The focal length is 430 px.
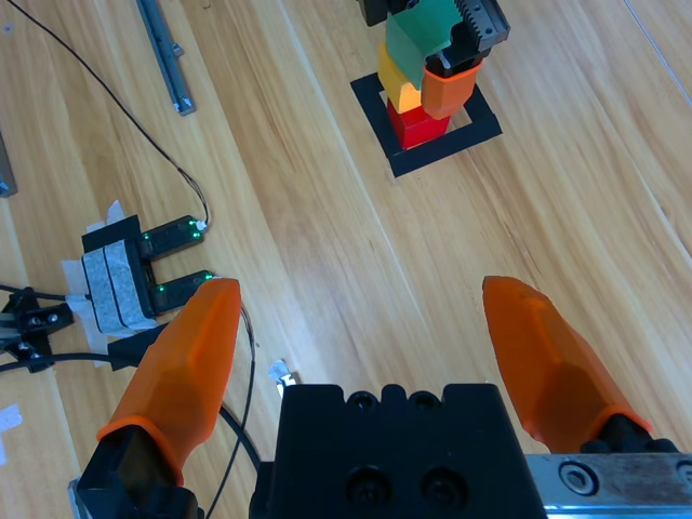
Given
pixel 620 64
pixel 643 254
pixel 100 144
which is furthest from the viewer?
pixel 100 144

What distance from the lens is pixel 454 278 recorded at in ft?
1.159

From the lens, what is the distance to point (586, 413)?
0.311 ft

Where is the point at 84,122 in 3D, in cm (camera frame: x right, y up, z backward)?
(-25.2, 14.1, -40.5)

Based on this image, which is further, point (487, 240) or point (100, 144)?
point (100, 144)

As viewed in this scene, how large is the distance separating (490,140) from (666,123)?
14.9cm

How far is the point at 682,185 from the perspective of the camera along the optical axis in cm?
34.9

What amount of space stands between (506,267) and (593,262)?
0.070 meters

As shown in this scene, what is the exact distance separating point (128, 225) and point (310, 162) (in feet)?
0.576

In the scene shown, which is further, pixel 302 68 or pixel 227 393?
pixel 302 68

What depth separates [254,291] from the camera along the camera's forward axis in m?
0.366

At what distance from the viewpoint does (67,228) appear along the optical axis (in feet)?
1.275

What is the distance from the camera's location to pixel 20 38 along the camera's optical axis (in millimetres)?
426

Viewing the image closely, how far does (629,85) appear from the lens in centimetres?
36.6

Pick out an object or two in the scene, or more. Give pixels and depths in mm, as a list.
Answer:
- taped black sensor box [141, 269]: 358 mm
- metal rail [161, 44]: 396 mm

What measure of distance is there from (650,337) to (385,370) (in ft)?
0.695

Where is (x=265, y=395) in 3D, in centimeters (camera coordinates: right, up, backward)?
(-6.7, -10.5, -35.1)

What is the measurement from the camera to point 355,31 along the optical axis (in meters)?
0.396
